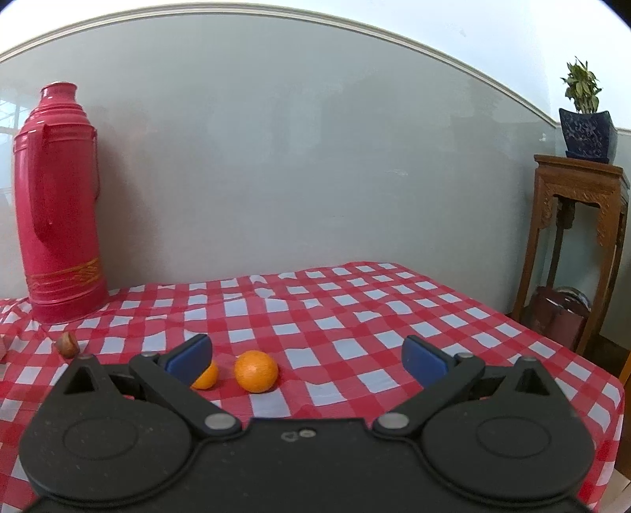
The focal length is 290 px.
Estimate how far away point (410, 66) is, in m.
0.55
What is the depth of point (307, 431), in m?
0.05
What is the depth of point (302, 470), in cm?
4.3
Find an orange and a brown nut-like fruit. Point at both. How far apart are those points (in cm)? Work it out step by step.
Orange: at (255, 367), depth: about 24.0 cm
Brown nut-like fruit: at (66, 344), depth: about 24.2 cm
Gap in the image plane: about 23.0 cm
Depth gap = 24.2 - 24.0 = 0.2 cm
Distance = sqrt(gap in the image plane^2 + depth gap^2) = sqrt(23.0^2 + 0.2^2) = 23.0 cm
